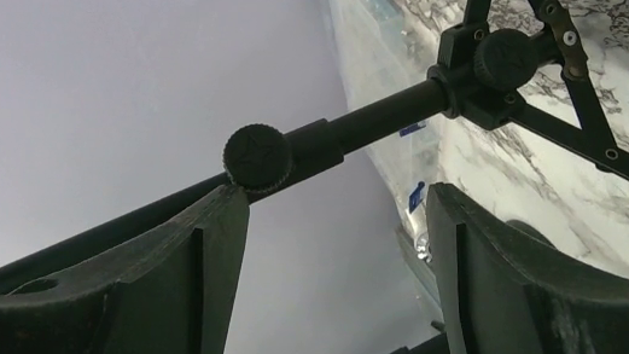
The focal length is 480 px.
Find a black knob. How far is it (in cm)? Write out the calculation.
Location: (258, 152)
Endpoints: (223, 158), (291, 158)
Span in pixels = 291 − 223 = 68 px
Actual span ≈ 2.1 cm
Distance = focal length × actual span / span in pixels = 480 × 2.1 / 68 = 14.8 cm
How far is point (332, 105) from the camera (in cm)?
67.3
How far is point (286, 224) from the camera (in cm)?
71.6
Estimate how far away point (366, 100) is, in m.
0.488
